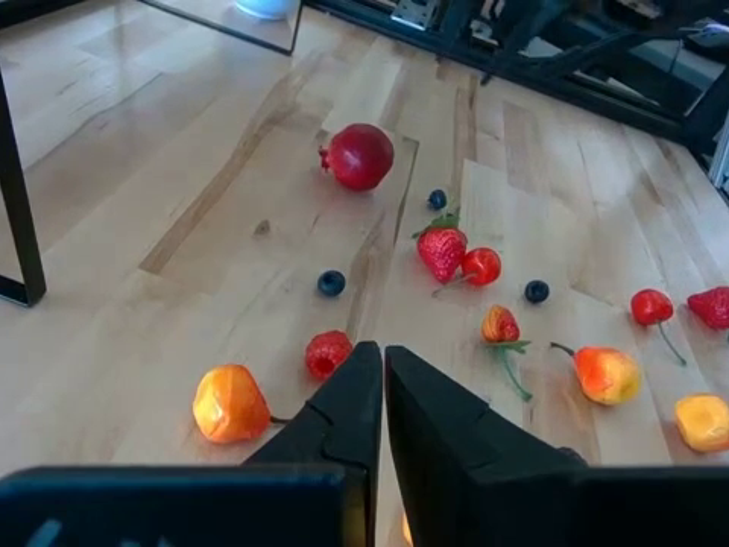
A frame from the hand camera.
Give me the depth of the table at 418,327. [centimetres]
About 29.6 centimeters.
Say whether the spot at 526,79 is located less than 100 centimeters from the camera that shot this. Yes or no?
Yes.
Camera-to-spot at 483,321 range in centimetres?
About 30.5 centimeters.
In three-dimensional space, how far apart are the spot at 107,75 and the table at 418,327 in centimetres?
About 32.2 centimeters.
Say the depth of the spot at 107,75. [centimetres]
About 38.7 centimeters.
